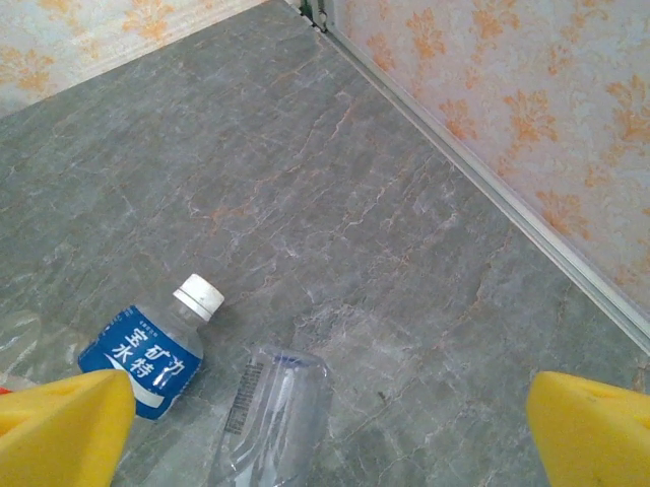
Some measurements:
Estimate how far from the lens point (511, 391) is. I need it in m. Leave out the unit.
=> 0.268
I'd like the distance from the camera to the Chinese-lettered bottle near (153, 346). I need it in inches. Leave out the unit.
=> 9.5
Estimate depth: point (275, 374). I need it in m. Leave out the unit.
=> 0.235
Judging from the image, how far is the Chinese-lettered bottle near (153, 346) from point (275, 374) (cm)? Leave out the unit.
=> 7.7
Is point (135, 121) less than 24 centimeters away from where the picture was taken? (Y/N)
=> N
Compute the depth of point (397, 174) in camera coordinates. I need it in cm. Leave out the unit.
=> 36.0
